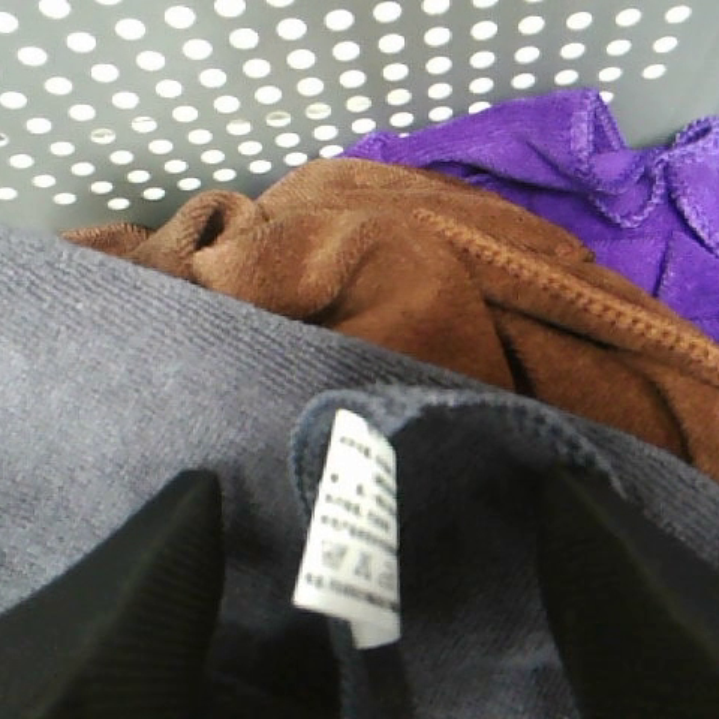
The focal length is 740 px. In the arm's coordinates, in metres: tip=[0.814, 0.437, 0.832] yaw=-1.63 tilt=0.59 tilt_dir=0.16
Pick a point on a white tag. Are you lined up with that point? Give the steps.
White tag: pixel (348, 565)
Going straight down, the gripper lands at: (376, 521)
Offset right in the image ~ -0.001 m
Offset up in the image ~ -0.004 m
Image right, in the arm's axes = (cos(yaw), sin(yaw)) = (cos(-1.63), sin(-1.63)) = (-0.059, -0.998)
Image up, in the arm's axes = (-sin(yaw), cos(yaw)) = (0.998, -0.059)
Move = offset right * image right + offset up * image up = -0.001 * (-0.059, -0.998) + (-0.004) * (0.998, -0.059) = (-0.004, 0.001) m
Goal = tip + move = (0.814, 0.437) + (-0.004, 0.001) = (0.810, 0.438) m
Distance to move = sqrt((-0.004)**2 + 0.001**2) = 0.004 m
Lined up (within 0.02 m)? 0.004 < 0.02, so yes
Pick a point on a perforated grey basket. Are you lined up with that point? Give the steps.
Perforated grey basket: pixel (56, 113)
Going straight down, the gripper lands at: (376, 521)
Offset right in the image ~ -0.071 m
Offset up in the image ~ 0.083 m
Image right, in the arm's axes = (cos(yaw), sin(yaw)) = (cos(-1.63), sin(-1.63)) = (-0.059, -0.998)
Image up, in the arm's axes = (-sin(yaw), cos(yaw)) = (0.998, -0.059)
Move = offset right * image right + offset up * image up = -0.071 * (-0.059, -0.998) + 0.083 * (0.998, -0.059) = (0.087, 0.066) m
Goal = tip + move = (0.814, 0.437) + (0.087, 0.066) = (0.901, 0.503) m
Distance to move = sqrt(0.087**2 + 0.066**2) = 0.109 m
Lined up (within 0.02 m)? 0.109 >= 0.02, so no
